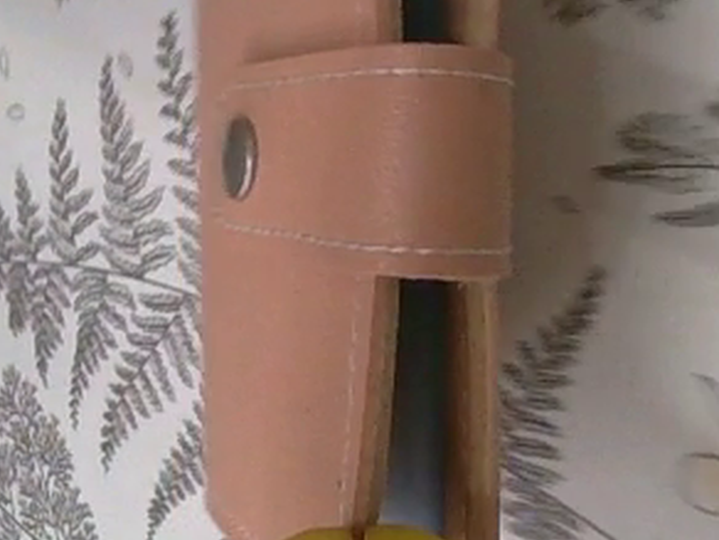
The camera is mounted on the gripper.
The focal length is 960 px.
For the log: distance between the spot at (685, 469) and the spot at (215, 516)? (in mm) 63mm
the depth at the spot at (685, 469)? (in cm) 12.6cm
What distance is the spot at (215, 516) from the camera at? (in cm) 13.3cm
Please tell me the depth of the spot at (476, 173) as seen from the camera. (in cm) 9.0cm
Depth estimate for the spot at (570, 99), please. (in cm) 13.2cm
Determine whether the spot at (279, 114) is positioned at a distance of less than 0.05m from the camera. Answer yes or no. no
